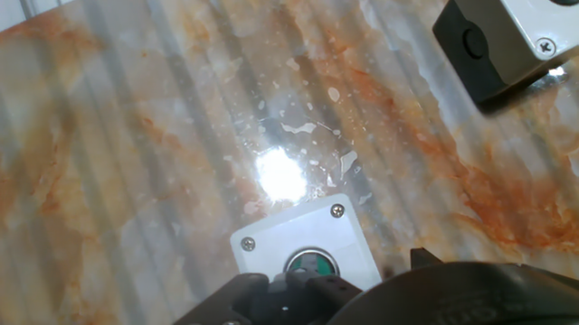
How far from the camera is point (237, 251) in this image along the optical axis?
0.217 meters

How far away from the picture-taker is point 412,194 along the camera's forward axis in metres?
0.298

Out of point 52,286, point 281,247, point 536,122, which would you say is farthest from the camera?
point 536,122

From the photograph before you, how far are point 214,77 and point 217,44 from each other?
1.04 inches

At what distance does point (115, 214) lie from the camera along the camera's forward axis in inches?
11.60

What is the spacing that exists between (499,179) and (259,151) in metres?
0.178

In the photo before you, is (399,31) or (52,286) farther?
(399,31)

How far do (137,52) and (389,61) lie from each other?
0.194m

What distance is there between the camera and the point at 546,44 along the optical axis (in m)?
0.229

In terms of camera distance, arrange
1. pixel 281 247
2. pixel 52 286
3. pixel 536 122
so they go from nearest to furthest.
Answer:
pixel 281 247 → pixel 52 286 → pixel 536 122

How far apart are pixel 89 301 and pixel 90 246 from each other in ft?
0.126

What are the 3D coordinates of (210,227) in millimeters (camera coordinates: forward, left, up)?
(294, 61, -46)

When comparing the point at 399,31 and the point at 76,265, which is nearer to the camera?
the point at 76,265

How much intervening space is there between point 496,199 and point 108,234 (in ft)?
0.919

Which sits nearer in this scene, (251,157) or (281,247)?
(281,247)

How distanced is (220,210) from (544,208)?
0.769ft

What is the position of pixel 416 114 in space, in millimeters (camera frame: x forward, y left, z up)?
(308, -91, 38)

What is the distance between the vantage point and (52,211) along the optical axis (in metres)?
0.295

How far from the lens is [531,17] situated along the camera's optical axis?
0.758 ft

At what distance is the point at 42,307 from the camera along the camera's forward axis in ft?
0.932

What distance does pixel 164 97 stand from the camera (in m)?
0.309

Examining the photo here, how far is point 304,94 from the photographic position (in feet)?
1.018

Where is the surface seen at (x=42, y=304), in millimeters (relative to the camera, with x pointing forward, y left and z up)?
(285, 175, -98)
